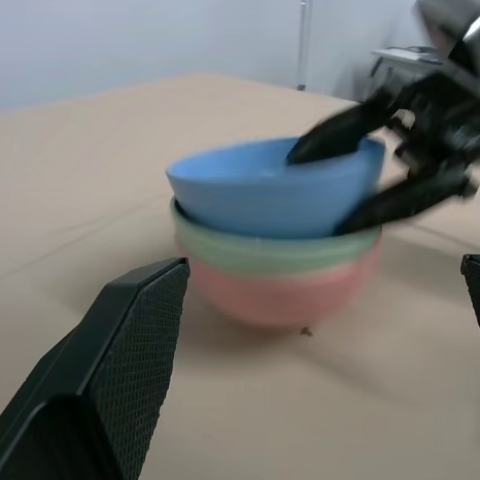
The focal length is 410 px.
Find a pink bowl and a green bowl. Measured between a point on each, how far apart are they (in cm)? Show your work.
Pink bowl: pixel (295, 300), depth ≈ 21.2 cm
Green bowl: pixel (231, 252), depth ≈ 20.3 cm
Offset across the image ≈ 4.1 cm
Depth offset = 21.2 − 20.3 = 0.9 cm
Straight-line distance = √(offset across the image² + depth offset²) = √(4.1² + 0.9²) = 4.2 cm
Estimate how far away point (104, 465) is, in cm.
6.1
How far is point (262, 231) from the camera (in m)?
0.20
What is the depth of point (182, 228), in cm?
22.0
